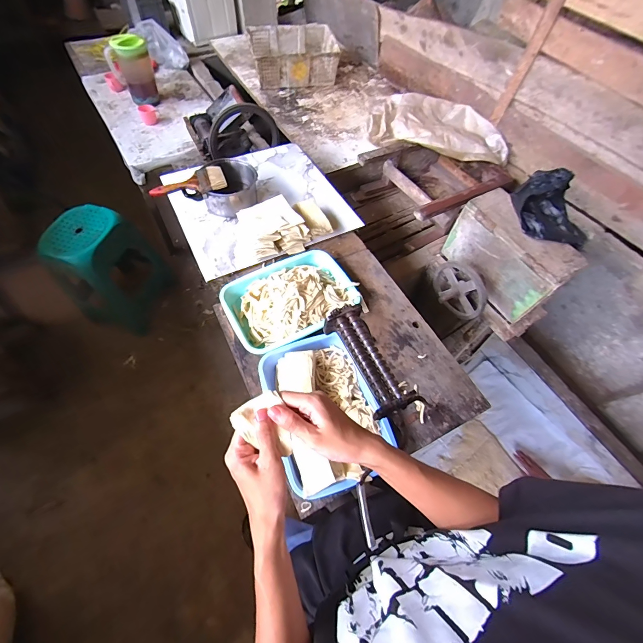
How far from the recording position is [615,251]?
51.51 inches

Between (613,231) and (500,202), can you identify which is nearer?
(500,202)

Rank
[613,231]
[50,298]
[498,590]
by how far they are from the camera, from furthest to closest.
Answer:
[50,298], [613,231], [498,590]

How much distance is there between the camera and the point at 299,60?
1.70 meters

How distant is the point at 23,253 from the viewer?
1.83 metres

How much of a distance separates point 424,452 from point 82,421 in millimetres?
1472

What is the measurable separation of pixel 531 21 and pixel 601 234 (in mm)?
874

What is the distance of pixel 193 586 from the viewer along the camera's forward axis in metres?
1.20

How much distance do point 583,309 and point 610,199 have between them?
49.7cm

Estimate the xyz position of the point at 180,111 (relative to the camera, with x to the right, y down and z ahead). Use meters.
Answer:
(-0.736, -1.096, 1.706)

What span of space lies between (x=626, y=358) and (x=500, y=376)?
1.701 ft

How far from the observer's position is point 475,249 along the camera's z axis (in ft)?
3.46

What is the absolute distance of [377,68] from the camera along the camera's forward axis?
1.93 meters

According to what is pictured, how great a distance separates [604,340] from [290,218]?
5.224ft

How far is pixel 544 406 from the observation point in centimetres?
148.4

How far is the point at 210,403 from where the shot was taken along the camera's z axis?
4.992 feet

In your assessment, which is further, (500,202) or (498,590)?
(500,202)

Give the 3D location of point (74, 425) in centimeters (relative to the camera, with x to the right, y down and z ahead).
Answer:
(-103.2, 43.4, 136.8)

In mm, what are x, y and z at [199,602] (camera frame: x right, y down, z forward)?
(-441, 1013, 1178)

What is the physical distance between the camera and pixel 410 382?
756mm

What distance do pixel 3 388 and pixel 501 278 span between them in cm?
186.1

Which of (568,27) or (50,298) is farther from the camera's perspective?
(50,298)

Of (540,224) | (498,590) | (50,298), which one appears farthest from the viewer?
(50,298)
